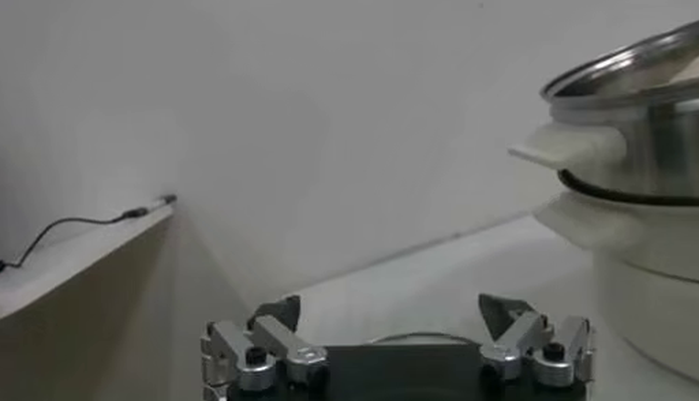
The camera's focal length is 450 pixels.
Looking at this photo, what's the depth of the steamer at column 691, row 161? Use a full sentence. The estimated depth of the steamer at column 691, row 161 from the camera is 9.2 inches.
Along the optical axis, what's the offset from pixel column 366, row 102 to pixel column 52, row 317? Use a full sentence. The camera's distance to pixel column 52, row 317 is greater than its distance to pixel column 366, row 102 by 5.7 inches.
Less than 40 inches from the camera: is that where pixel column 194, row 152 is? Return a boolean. True
